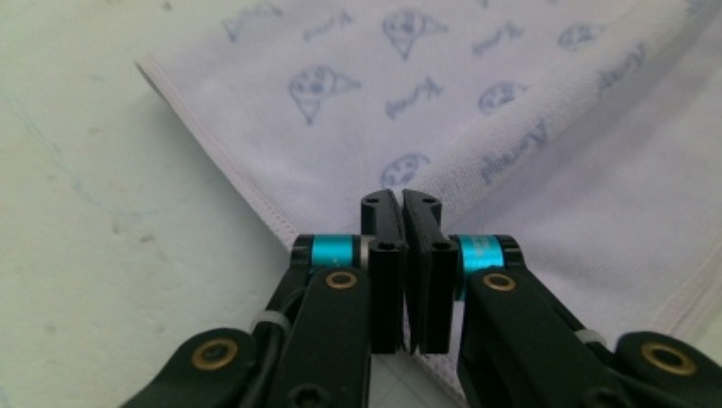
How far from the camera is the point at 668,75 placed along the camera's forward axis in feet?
0.558

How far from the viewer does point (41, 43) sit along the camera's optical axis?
0.195 m

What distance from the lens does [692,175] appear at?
14.0 centimetres

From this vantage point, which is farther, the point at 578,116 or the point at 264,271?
the point at 578,116

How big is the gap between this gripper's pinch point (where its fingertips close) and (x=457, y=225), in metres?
0.028

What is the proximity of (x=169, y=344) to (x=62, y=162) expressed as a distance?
0.099 metres

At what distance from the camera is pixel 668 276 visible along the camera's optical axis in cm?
11.2

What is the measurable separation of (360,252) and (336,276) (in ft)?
0.041

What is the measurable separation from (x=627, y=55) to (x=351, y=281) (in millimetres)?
178

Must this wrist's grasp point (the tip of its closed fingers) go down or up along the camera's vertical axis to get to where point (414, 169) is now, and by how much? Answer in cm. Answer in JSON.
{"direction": "up", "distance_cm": 2.1}

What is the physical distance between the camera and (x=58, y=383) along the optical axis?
4.63 inches

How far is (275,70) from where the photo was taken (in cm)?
17.4

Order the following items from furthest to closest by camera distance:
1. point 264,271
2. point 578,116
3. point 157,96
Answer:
point 157,96, point 578,116, point 264,271

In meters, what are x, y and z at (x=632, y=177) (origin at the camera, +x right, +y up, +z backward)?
(0.104, 0.010, -0.141)

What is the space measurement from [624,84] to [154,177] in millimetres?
210

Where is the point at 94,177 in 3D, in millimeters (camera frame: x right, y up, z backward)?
(-112, 11, -154)

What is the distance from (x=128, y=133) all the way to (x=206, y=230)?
66mm

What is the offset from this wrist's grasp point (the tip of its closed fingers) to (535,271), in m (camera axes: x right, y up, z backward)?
(0.045, -0.014, -0.002)

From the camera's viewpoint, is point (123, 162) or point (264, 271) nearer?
point (264, 271)

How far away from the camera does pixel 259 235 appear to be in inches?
5.33

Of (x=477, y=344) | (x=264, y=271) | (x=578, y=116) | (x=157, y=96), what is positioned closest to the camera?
(x=477, y=344)

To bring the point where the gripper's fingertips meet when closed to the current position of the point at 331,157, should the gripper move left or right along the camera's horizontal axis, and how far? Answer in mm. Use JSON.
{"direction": "left", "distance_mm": 22}

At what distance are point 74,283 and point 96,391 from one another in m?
0.041

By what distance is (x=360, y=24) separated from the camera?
189mm

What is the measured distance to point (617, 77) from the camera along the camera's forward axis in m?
0.164

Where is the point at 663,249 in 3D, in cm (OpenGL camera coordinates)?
(9.8, -1.5, -11.9)
